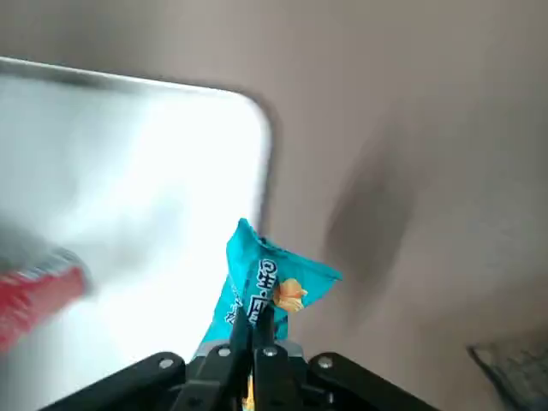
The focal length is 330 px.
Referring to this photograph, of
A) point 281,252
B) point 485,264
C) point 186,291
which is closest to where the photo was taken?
point 281,252

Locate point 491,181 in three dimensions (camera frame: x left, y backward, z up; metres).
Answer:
(-0.166, -0.253, 0.019)

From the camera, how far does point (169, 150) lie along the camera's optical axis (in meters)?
0.279

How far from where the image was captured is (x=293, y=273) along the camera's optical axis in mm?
152

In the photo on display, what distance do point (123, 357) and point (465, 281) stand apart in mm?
326

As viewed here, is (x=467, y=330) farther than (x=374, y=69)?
Yes

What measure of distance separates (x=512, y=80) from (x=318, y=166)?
150 millimetres

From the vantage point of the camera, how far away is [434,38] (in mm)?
237

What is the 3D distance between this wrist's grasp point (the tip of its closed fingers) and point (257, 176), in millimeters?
143

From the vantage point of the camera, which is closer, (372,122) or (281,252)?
(281,252)

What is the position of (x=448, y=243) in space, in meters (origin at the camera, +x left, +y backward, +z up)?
(-0.140, -0.266, -0.030)

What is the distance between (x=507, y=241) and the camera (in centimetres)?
26.0

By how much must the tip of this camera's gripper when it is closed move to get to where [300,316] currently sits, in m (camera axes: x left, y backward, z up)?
(-0.031, -0.140, -0.043)

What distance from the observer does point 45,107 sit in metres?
0.284

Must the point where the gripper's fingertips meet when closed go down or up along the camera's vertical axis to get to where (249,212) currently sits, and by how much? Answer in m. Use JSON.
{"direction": "up", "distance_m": 0.050}

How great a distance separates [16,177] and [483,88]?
1.306ft

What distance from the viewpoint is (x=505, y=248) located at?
261 mm

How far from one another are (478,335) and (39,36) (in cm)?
44.3

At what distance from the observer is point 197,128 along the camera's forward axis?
0.891 feet

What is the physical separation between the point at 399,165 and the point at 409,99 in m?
0.050

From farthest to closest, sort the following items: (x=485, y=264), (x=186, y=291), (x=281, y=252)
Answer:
(x=186, y=291), (x=485, y=264), (x=281, y=252)

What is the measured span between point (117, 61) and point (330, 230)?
22.3 cm

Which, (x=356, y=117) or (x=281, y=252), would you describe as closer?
(x=281, y=252)

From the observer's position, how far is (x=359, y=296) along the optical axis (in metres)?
0.285

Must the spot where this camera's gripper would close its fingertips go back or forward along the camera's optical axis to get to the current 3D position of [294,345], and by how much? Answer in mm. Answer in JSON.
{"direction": "back", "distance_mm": 36}

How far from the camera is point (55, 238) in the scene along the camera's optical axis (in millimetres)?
310

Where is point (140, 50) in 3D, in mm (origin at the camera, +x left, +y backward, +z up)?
(108, -264, 125)
